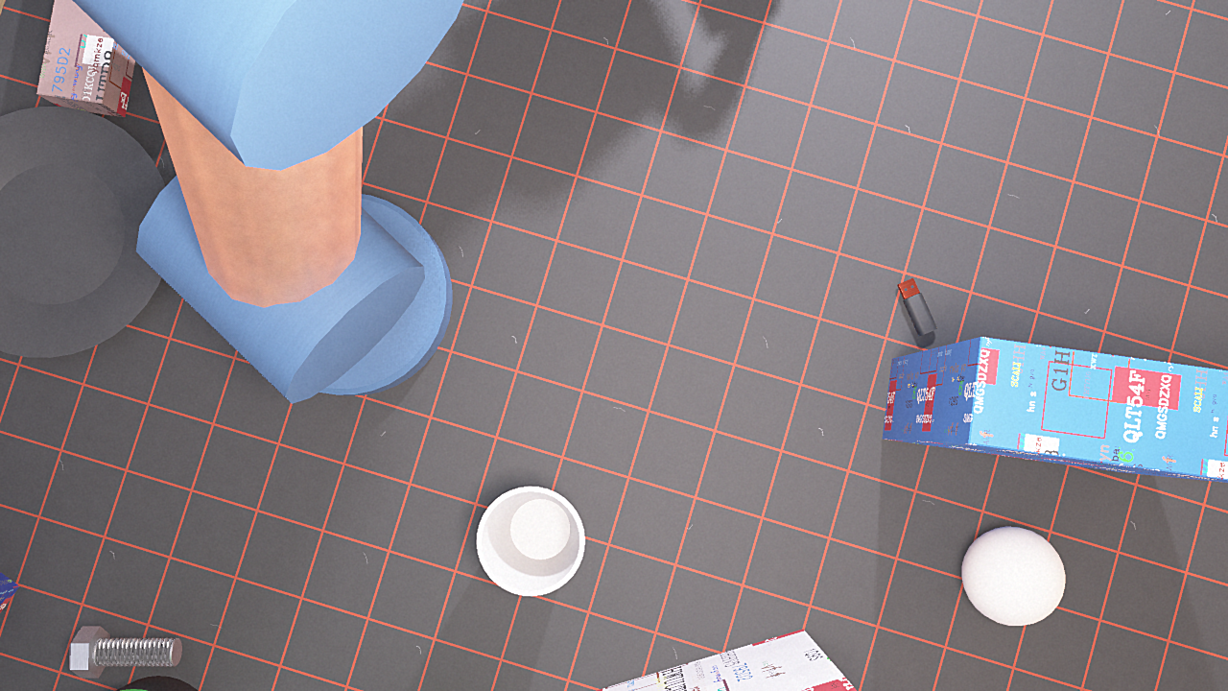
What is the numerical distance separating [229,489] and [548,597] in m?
0.244

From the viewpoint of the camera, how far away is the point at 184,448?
2.603 feet

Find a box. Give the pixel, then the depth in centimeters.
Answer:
(1063, 408), 59.1 centimeters

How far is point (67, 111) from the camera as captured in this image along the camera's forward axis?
79.7cm

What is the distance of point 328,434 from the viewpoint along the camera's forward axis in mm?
793

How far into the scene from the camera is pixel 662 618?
0.781 m

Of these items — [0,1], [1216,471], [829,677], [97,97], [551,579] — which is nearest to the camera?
[1216,471]

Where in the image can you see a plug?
(916, 307)

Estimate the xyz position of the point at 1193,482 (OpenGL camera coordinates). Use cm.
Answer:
(41.7, -9.8, -78.5)

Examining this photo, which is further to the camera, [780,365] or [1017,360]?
[780,365]

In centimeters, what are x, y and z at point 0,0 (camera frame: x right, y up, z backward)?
(-100.6, 56.5, -178.7)

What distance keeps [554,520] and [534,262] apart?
0.188 m

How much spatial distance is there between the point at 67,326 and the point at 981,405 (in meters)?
0.629

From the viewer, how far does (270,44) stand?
31.1 cm

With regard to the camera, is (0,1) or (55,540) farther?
(0,1)

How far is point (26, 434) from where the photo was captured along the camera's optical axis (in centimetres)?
79.5

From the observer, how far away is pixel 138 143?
0.795 m

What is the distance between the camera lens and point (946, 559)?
78.2 cm

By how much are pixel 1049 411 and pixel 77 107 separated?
0.695m
